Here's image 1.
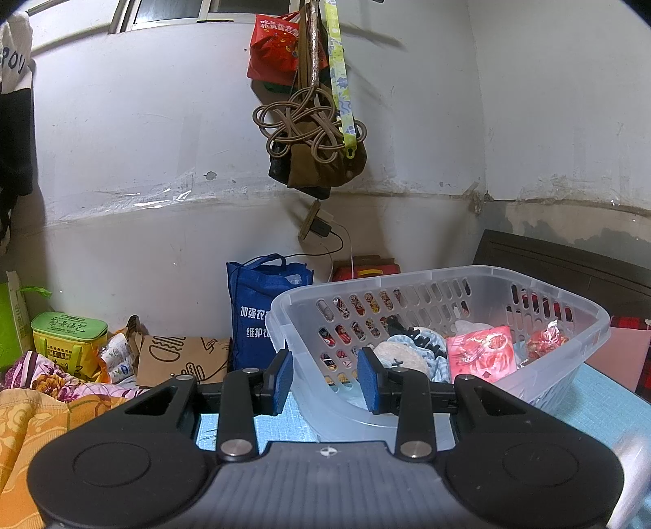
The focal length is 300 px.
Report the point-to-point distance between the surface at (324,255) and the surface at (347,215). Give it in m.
Around 0.166 m.
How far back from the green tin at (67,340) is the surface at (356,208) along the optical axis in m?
Around 0.410 m.
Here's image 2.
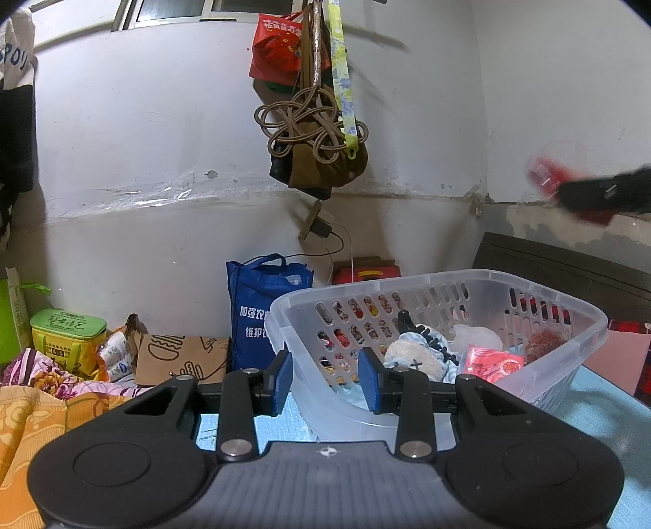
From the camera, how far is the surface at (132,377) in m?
Around 0.794 m.
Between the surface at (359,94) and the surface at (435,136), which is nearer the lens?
The surface at (359,94).
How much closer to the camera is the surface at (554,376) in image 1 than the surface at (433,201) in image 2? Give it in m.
1.031 m.
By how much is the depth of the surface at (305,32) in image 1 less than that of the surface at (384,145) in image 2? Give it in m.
0.374 m.
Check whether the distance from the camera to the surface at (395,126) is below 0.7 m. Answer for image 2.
Nope.
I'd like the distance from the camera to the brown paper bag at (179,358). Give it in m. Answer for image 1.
Around 0.869 m.
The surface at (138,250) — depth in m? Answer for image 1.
Around 0.825 m.
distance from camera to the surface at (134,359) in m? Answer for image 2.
Around 0.833 m.
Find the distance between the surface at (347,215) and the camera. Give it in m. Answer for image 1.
Around 1.057 m.
